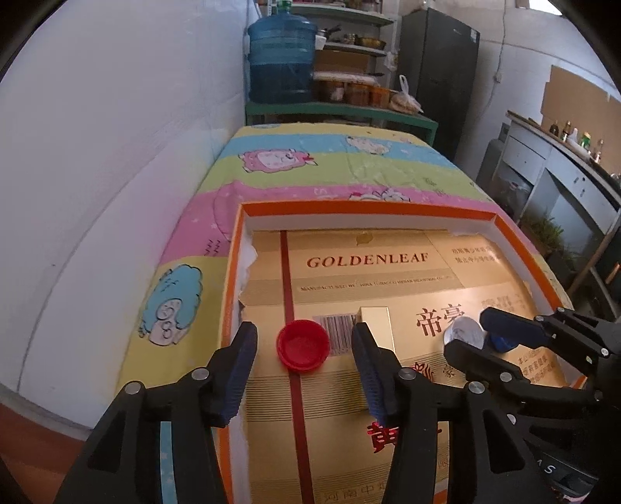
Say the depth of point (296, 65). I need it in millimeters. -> Approx. 675 mm.
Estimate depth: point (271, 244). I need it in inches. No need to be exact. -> Approx. 8 in.
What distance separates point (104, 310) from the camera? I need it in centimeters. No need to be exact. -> Approx. 12 cm.
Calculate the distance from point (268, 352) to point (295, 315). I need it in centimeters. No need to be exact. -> Approx. 3 cm.
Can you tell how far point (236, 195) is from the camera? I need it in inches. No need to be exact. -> Approx. 10 in.
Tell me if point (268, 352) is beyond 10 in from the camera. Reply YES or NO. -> NO.
